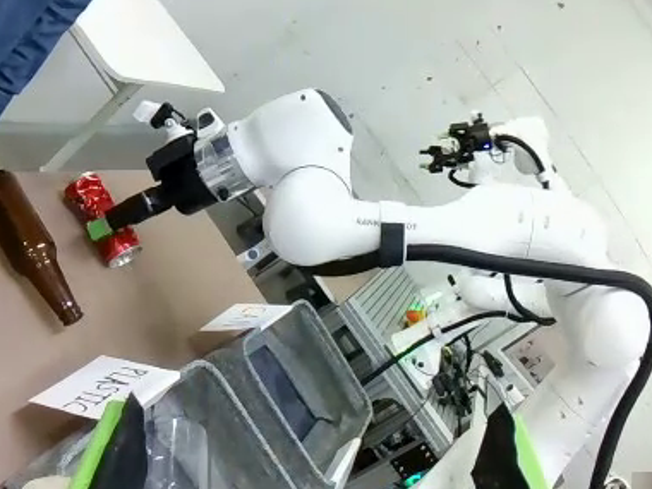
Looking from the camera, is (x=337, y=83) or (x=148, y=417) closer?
(x=148, y=417)

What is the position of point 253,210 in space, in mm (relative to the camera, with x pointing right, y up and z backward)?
(-402, 191, -3426)

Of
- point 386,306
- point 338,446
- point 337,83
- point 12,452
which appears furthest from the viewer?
point 337,83

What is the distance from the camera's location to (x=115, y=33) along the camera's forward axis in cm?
137.3

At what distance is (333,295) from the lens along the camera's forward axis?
6.422 feet

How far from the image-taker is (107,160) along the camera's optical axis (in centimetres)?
286.4

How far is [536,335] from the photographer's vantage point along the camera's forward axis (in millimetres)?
2709

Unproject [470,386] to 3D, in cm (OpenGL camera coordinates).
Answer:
(58.0, -55.7, -237.8)

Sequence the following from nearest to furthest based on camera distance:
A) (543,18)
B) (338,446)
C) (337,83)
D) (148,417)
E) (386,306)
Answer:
1. (148,417)
2. (338,446)
3. (386,306)
4. (543,18)
5. (337,83)

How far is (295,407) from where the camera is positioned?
962mm

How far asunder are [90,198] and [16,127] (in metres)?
1.955

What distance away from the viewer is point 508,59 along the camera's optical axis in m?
3.265

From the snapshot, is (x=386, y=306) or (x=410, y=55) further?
(x=410, y=55)

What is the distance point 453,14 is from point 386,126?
2.468 ft

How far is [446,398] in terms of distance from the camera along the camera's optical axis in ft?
6.944

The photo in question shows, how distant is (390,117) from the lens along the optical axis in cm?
349.9

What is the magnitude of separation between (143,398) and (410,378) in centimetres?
151.3

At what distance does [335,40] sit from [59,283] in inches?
123.95

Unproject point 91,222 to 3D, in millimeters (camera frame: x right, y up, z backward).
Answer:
(-301, 30, -764)

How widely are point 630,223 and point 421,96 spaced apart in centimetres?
138.4

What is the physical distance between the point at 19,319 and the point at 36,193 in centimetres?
21.6

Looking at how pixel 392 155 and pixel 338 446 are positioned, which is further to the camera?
pixel 392 155

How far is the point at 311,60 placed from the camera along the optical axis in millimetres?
3567
